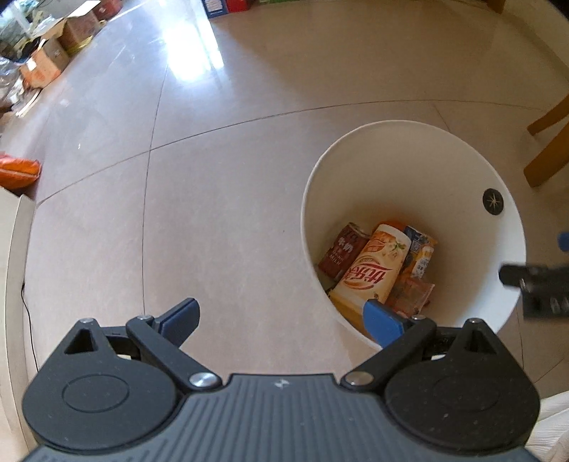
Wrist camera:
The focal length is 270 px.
Distance from camera: which is greater, the point at 103,184 or the point at 270,358? Answer in a sentence.
Between the point at 103,184 and the point at 270,358, the greater distance from the camera belongs to the point at 103,184.
Please tell me the depth of the point at 92,131 as seen from the camera. (Unit: cm) A rough figure will do. Answer in a sentence.
From the look of it, the point at 92,131 is 66 centimeters from the camera.
Which lies at a shorter distance from the camera: the point at 452,118 or the point at 446,414? Answer in a sentence.
Of the point at 452,118 and the point at 446,414, the shallower in depth is the point at 446,414.
In this picture, how far from the camera is the point at 285,254 in cm? A rough figure will do. Answer in a sentence.
From the viewpoint of this photo, the point at 285,254 is 52 centimeters away.
The point at 178,452 — depth in cm? A rough figure will do. Answer in a sentence.
The point at 178,452 sits 4 centimeters from the camera.
Determine the distance from the point at 103,184 to the point at 178,452. (Unit: cm) A rough figure will do. Answer in a sentence.
The vector from the point at 103,184 to the point at 178,452 has a length of 75 centimeters.
